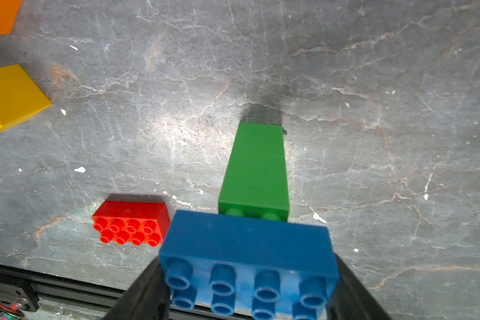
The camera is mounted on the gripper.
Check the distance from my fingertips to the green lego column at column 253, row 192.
The gap between the jaw tips and the green lego column at column 253, row 192 is about 2.9 cm.

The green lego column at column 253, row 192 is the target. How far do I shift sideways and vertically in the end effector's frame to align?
In the gripper frame, pointing the fingers straight at the green lego column at column 253, row 192 calls for a shift of 0.3 cm right and 2.2 cm up.

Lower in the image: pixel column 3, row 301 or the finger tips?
Pixel column 3, row 301 is lower in the image.

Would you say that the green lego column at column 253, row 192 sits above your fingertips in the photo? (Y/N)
Y.

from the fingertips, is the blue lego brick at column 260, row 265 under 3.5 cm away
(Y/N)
Y

